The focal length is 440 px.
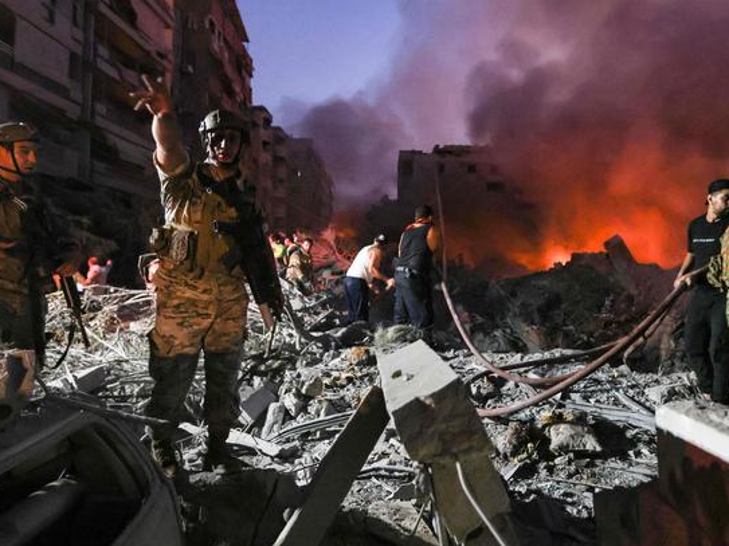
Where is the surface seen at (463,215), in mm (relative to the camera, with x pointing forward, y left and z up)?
(29607, -6772, 3934)

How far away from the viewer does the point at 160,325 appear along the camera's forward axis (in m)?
2.56

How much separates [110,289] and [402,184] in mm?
24916

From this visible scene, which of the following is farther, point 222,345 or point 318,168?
point 318,168

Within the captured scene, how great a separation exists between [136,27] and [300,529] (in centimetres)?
2687

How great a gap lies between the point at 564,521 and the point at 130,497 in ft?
6.96

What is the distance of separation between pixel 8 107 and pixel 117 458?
1920cm

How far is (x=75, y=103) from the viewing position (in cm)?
1831

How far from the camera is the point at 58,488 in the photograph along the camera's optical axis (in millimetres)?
1319

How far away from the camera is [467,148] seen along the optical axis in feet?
99.8

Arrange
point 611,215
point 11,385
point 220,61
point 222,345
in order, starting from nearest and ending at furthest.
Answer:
point 11,385
point 222,345
point 611,215
point 220,61

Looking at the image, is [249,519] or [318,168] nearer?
[249,519]

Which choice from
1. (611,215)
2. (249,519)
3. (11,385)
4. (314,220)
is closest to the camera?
(11,385)

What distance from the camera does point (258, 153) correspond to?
123 ft

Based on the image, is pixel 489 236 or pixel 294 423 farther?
pixel 489 236

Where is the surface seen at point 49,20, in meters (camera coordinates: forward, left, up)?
(16.79, 11.96, 9.60)

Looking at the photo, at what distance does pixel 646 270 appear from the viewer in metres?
9.91

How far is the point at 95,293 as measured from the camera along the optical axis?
23.0 ft

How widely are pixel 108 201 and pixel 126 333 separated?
46.1ft

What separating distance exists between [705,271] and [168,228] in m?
4.02

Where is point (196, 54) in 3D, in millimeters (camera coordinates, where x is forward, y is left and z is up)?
(28969, 11037, 14455)

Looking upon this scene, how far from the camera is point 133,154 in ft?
72.5

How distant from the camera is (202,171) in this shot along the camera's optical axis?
2618 mm
